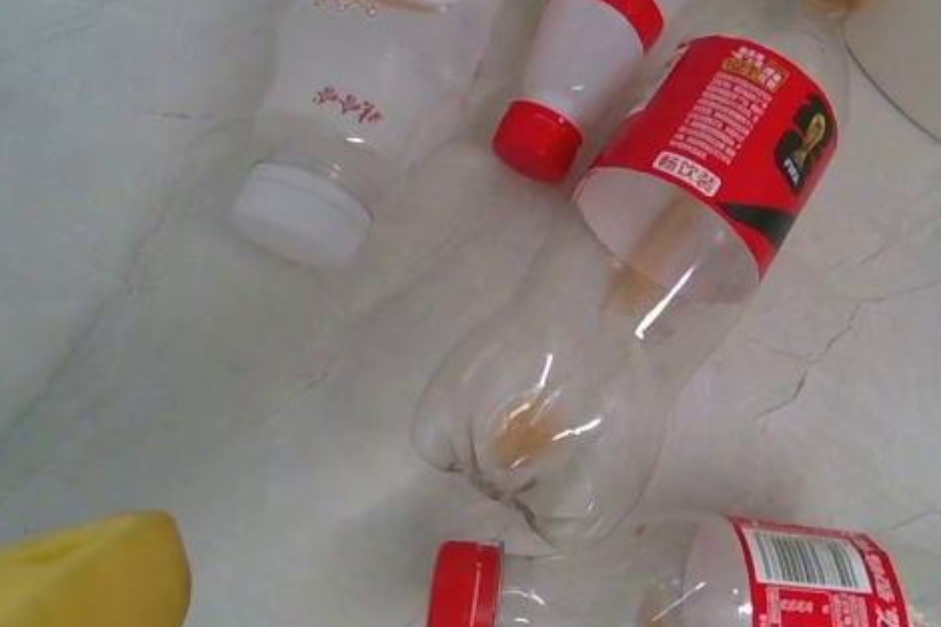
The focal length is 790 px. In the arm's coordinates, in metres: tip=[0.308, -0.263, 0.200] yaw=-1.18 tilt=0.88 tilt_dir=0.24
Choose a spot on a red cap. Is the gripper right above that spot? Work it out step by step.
Red cap: at (467, 567)
Spot straight below the gripper: (487, 576)
Gap right in the picture ≈ -0.006 m
Gap up in the picture ≈ 0.002 m
Picture right, in the arm's axes = (cos(yaw), sin(yaw)) = (cos(-1.18), sin(-1.18)) = (0.381, -0.925)
Picture up, in the arm's axes = (-sin(yaw), cos(yaw)) = (0.925, 0.381)
Move = gap right × picture right + gap up × picture up = -0.006 × (0.381, -0.925) + 0.002 × (0.925, 0.381) = (0.000, 0.006) m
Goal = tip + move = (0.308, -0.263) + (0.000, 0.006) = (0.308, -0.257) m
Length of the move = √(0.000² + 0.006²) = 0.006 m
Lined up (within 0.02 m)? 0.006 < 0.02, so yes
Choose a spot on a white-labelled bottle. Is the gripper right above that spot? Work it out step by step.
White-labelled bottle: at (381, 41)
Spot straight below the gripper: (487, 576)
Gap right in the picture ≈ -0.041 m
Gap up in the picture ≈ 0.153 m
Picture right, in the arm's axes = (cos(yaw), sin(yaw)) = (cos(-1.18), sin(-1.18)) = (0.381, -0.925)
Picture up, in the arm's axes = (-sin(yaw), cos(yaw)) = (0.925, 0.381)
Move = gap right × picture right + gap up × picture up = -0.041 × (0.381, -0.925) + 0.153 × (0.925, 0.381) = (0.126, 0.096) m
Goal = tip + move = (0.308, -0.263) + (0.126, 0.096) = (0.434, -0.167) m
Length of the move = √(0.126² + 0.096²) = 0.158 m
Lined up (within 0.02 m)? 0.158 ≥ 0.02, so no
